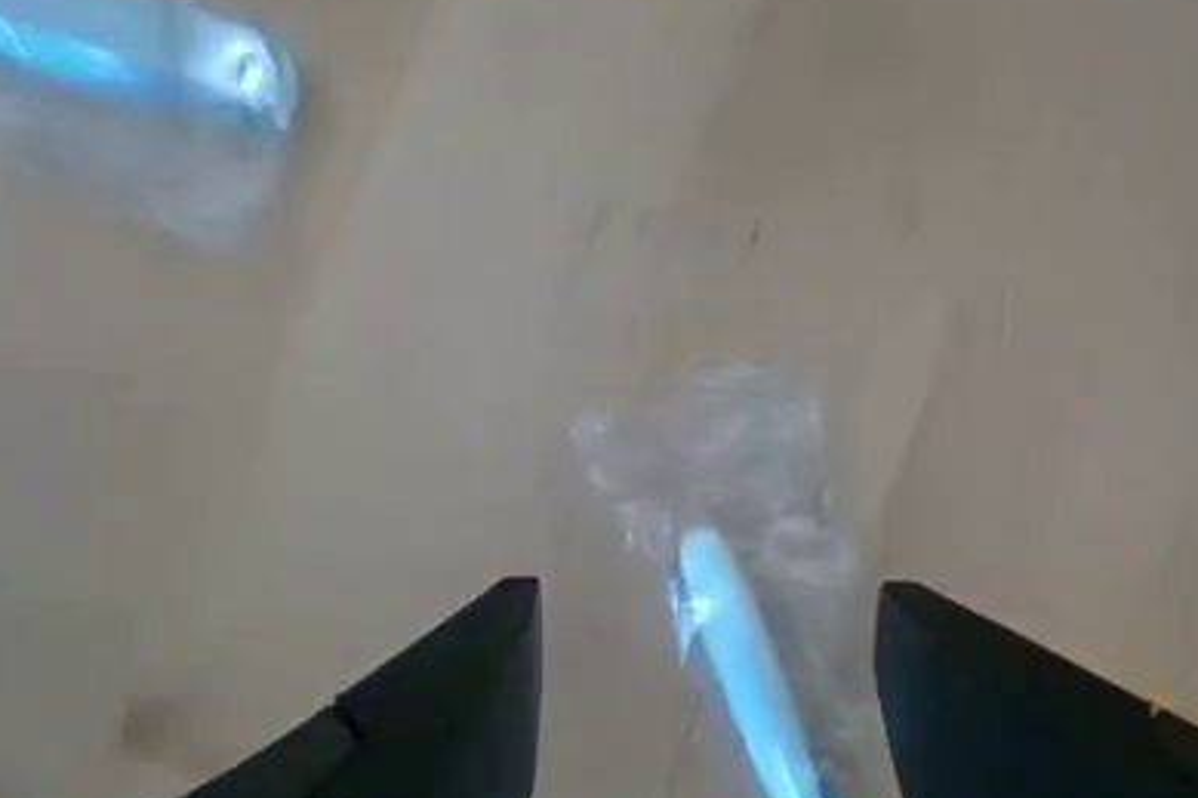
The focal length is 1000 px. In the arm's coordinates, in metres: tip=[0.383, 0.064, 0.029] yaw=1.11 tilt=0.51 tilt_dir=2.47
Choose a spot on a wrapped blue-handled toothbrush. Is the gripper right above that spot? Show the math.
Wrapped blue-handled toothbrush: at (762, 719)
Spot straight below the gripper: (665, 617)
Offset right in the image ≈ 0.014 m
Offset up in the image ≈ -0.015 m
Image right, in the arm's axes = (cos(yaw), sin(yaw)) = (cos(1.11), sin(1.11)) = (0.445, 0.896)
Image up, in the arm's axes = (-sin(yaw), cos(yaw)) = (-0.896, 0.445)
Move = offset right * image right + offset up * image up = 0.014 * (0.445, 0.896) + (-0.015) * (-0.896, 0.445) = (0.020, 0.006) m
New position = tip + move = (0.383, 0.064) + (0.020, 0.006) = (0.403, 0.070) m
Distance to move = sqrt(0.020^2 + 0.006^2) = 0.021 m
Lined up (within 0.02 m)? 0.021 >= 0.02, so no
